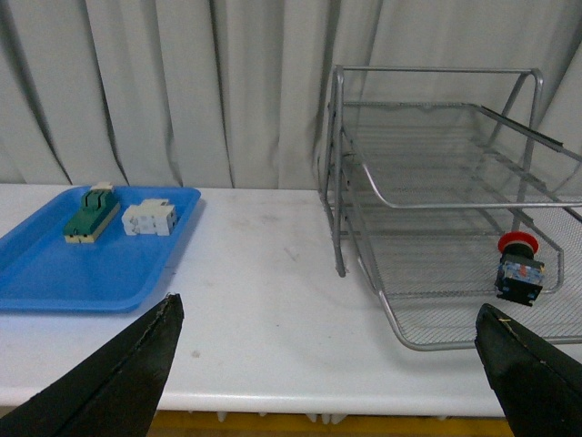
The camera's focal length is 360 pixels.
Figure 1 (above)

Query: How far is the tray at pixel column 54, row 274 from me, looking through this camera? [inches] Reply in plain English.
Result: The camera's distance to the tray at pixel column 54, row 274 comes out to 20.1 inches.
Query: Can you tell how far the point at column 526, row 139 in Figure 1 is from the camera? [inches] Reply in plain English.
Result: The point at column 526, row 139 in Figure 1 is at a depth of 23.0 inches.
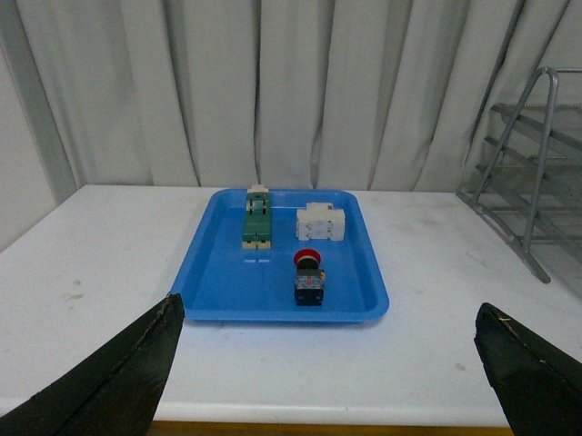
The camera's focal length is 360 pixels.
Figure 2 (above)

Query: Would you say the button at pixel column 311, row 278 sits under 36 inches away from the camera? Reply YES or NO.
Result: YES
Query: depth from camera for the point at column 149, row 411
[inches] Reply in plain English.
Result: Looking through the camera, the point at column 149, row 411 is about 3.3 inches away.
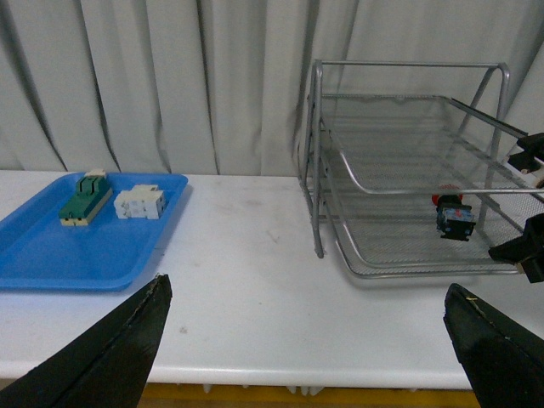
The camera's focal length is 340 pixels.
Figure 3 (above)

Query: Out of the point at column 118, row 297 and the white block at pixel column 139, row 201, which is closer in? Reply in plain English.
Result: Between the point at column 118, row 297 and the white block at pixel column 139, row 201, the one closer to the camera is the point at column 118, row 297.
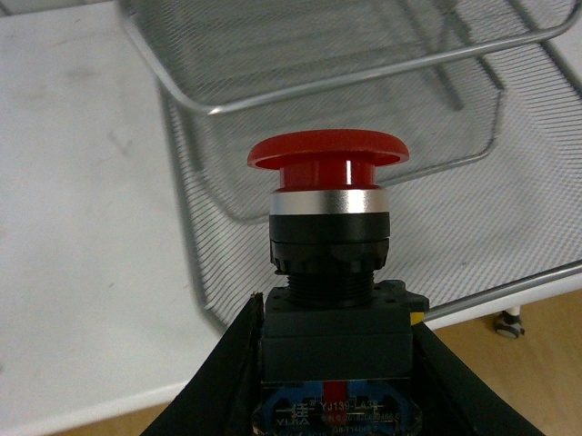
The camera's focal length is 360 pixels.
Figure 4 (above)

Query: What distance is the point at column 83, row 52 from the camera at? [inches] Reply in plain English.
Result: From the lens, the point at column 83, row 52 is about 16.4 inches away.
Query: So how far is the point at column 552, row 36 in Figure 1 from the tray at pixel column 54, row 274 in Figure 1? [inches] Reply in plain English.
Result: The vector from the point at column 552, row 36 in Figure 1 to the tray at pixel column 54, row 274 in Figure 1 has a length of 33.3 inches.
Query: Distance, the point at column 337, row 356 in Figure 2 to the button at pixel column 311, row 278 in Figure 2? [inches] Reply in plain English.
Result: In the real scene, the point at column 337, row 356 in Figure 2 and the button at pixel column 311, row 278 in Figure 2 are separated by 3.9 inches, point to point.
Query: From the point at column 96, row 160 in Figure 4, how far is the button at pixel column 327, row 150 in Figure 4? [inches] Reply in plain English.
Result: The direct distance between the point at column 96, row 160 in Figure 4 and the button at pixel column 327, row 150 in Figure 4 works out to 13.5 inches.
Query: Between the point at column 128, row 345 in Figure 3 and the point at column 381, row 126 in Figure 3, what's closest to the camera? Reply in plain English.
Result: Of the point at column 128, row 345 in Figure 3 and the point at column 381, row 126 in Figure 3, the shallower in depth is the point at column 128, row 345 in Figure 3.
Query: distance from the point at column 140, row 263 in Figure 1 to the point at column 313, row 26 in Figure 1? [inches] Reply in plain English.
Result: Straight-line distance, the point at column 140, row 263 in Figure 1 to the point at column 313, row 26 in Figure 1: 17.6 inches.
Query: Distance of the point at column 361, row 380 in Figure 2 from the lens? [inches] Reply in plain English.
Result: The camera is separated from the point at column 361, row 380 in Figure 2 by 14.5 inches.
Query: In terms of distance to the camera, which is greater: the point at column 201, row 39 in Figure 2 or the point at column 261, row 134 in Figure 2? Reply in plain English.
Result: Checking the point at column 201, row 39 in Figure 2 against the point at column 261, row 134 in Figure 2, the farther from the camera turns out to be the point at column 261, row 134 in Figure 2.
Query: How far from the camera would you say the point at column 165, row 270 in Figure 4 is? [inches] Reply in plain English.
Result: The camera sees the point at column 165, row 270 in Figure 4 at a depth of 11.9 inches.
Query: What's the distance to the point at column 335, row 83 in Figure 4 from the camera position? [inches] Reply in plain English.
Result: The estimated depth of the point at column 335, row 83 in Figure 4 from the camera is 7.2 inches.
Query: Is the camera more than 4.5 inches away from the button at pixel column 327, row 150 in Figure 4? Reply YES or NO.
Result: NO
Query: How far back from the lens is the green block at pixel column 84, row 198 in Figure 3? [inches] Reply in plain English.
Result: The green block at pixel column 84, row 198 in Figure 3 is at a depth of 22.9 inches.
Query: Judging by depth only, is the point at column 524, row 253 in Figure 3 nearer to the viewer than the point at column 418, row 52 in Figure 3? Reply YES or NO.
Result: YES
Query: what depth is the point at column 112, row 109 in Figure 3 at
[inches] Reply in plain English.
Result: The point at column 112, row 109 in Figure 3 sits 25.3 inches from the camera.
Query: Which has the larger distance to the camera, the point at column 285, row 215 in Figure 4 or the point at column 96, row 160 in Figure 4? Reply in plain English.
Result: Given the point at column 285, row 215 in Figure 4 and the point at column 96, row 160 in Figure 4, the farther one from the lens is the point at column 96, row 160 in Figure 4.
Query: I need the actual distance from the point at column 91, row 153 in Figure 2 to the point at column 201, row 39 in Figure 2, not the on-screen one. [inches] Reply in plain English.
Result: The actual distance between the point at column 91, row 153 in Figure 2 and the point at column 201, row 39 in Figure 2 is close to 12.4 inches.
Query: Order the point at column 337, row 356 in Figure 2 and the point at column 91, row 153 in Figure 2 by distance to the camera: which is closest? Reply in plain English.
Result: Between the point at column 337, row 356 in Figure 2 and the point at column 91, row 153 in Figure 2, the lens is nearest to the point at column 337, row 356 in Figure 2.
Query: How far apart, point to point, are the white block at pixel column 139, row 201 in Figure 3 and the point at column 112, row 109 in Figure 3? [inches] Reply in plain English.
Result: The vector from the white block at pixel column 139, row 201 in Figure 3 to the point at column 112, row 109 in Figure 3 has a length of 8.3 inches.
